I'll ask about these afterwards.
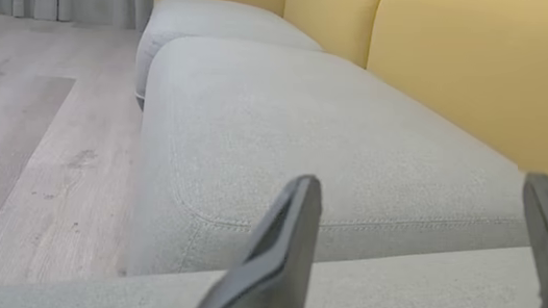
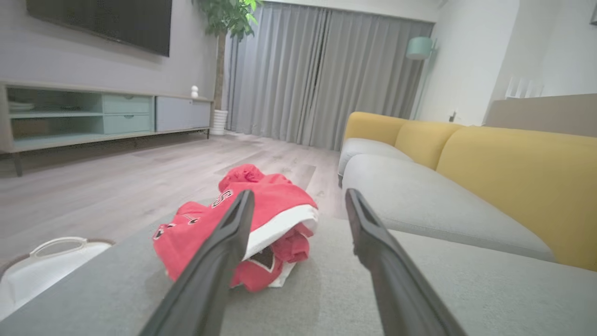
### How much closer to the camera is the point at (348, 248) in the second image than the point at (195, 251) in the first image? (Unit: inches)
6.6 in

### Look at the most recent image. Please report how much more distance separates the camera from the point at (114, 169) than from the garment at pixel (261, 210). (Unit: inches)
48.2 in

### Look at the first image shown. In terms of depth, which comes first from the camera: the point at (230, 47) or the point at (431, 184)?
the point at (431, 184)

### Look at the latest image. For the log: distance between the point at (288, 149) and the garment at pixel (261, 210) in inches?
115.5 in

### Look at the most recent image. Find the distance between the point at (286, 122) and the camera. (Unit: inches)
146.5 in

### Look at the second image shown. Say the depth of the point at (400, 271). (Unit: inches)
2.6 in

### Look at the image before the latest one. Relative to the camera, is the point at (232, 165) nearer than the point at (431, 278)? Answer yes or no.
no

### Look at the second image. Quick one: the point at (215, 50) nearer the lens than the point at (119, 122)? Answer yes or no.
no

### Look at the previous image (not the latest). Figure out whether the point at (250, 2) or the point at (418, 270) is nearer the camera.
the point at (418, 270)

